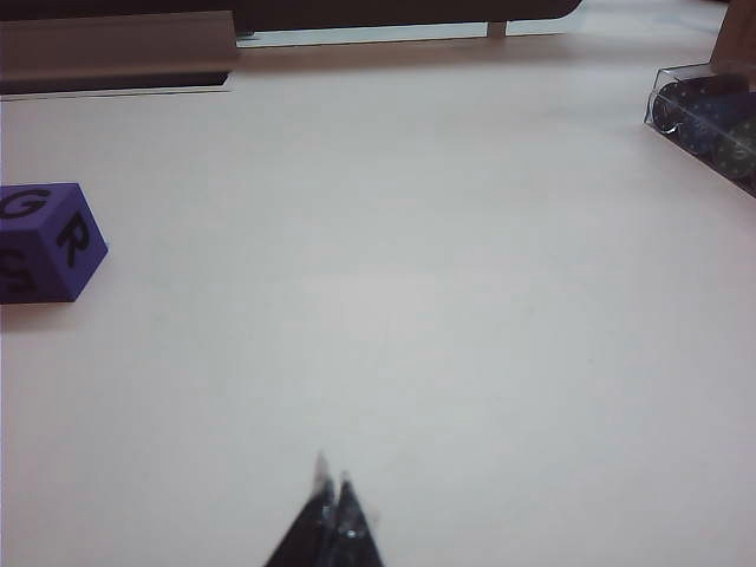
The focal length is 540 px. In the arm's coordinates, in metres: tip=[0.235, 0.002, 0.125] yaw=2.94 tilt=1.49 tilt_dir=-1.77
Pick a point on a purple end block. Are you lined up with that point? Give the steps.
Purple end block: pixel (53, 248)
Spot straight below the gripper: below the image
Offset right in the image ≈ -0.178 m
Offset up in the image ≈ 0.188 m
Image right, in the arm's axes = (cos(yaw), sin(yaw)) = (cos(2.94), sin(2.94)) = (-0.980, 0.200)
Image up, in the arm's axes = (-sin(yaw), cos(yaw)) = (-0.200, -0.980)
Move = offset right × image right + offset up × image up = -0.178 × (-0.980, 0.200) + 0.188 × (-0.200, -0.980) = (0.137, -0.220) m
Target = tip + move = (0.235, 0.002) + (0.137, -0.220) = (0.372, -0.218) m
Distance to move = √(0.137² + (-0.220)²) = 0.259 m
Lined up (within 0.02 m)? 0.259 ≥ 0.02, so no
